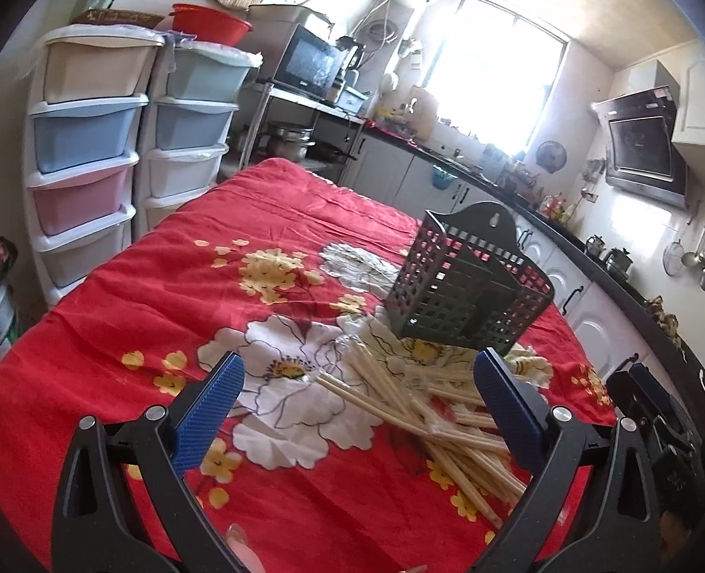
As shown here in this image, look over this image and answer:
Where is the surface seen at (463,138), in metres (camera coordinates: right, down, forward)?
(0.982, -1.302, 2.096)

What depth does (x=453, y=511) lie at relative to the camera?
14.3 cm

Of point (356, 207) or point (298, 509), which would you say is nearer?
point (298, 509)

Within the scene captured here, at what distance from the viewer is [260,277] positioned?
0.932 ft

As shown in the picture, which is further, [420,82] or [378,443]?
[420,82]

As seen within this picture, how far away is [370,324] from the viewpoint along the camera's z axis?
27.2cm

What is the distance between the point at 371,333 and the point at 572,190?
2.635 m

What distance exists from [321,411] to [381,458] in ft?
0.179

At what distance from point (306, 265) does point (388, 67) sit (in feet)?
7.597

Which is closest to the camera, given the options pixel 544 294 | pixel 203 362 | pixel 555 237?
pixel 203 362

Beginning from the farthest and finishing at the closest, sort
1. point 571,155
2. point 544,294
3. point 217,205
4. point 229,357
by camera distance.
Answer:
1. point 571,155
2. point 217,205
3. point 544,294
4. point 229,357

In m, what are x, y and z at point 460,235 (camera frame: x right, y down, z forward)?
(0.125, -0.059, 0.305)

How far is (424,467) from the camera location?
173 mm

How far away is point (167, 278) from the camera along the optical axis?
9.02 inches

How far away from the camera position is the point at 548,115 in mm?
1710

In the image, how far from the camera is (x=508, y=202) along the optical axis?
171.8 cm

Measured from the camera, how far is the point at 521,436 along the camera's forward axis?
0.213 feet

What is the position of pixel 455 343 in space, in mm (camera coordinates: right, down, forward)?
(119, 66, 304)

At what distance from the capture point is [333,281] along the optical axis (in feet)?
1.064

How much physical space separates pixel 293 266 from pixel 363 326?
10.3 centimetres

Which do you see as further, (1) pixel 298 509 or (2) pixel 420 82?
(2) pixel 420 82

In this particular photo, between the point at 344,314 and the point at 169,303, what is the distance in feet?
0.551

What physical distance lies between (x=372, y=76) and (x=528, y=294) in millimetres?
2293
